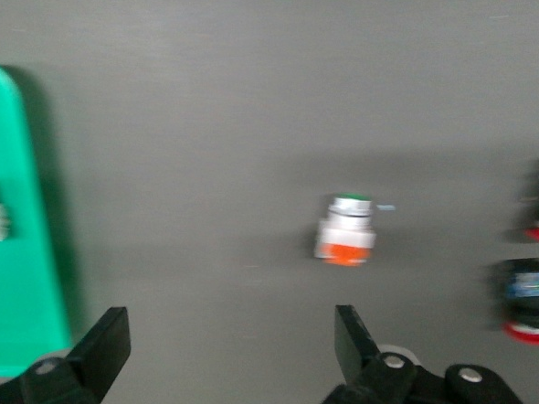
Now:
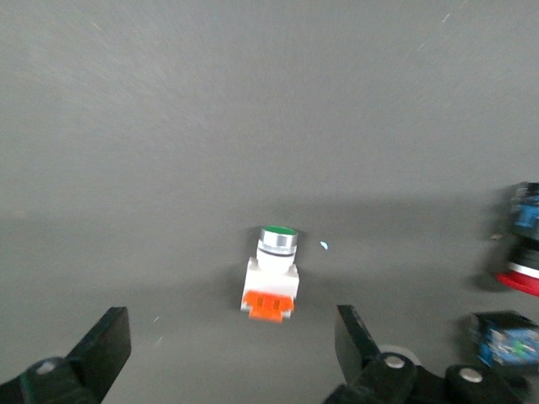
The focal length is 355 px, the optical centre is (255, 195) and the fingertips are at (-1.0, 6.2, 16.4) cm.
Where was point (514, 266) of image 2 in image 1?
out of view
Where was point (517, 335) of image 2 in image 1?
[538, 277]
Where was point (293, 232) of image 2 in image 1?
[370, 198]
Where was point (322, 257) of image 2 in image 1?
[389, 216]
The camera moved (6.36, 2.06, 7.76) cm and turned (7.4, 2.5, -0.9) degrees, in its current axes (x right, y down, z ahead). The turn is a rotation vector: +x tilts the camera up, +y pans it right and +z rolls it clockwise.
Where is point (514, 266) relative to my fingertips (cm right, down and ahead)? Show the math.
Match in image 1: out of view, so can't triangulate
Depth by eye ≈ 25.0 cm
Right of the camera ≈ 18.5 cm
Down from the camera ≈ 5.0 cm
Offset = (right, down, depth) − fingertips = (18.5, 5.0, 25.0) − (-1.0, 6.2, 16.4) = (19.5, -1.2, 8.6) cm
Between the fingers? no
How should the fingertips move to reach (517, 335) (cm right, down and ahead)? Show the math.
Match in image 1: (538, 277)
Lens distortion: small, but the point shifts too little to triangulate reliably
Depth by eye ≈ 24.9 cm
Right of the camera ≈ 18.6 cm
Down from the camera ≈ 9.9 cm
Offset = (right, down, depth) − fingertips = (18.6, 9.9, 24.9) − (-1.0, 6.2, 16.4) = (19.6, 3.7, 8.5) cm
Between the fingers? no
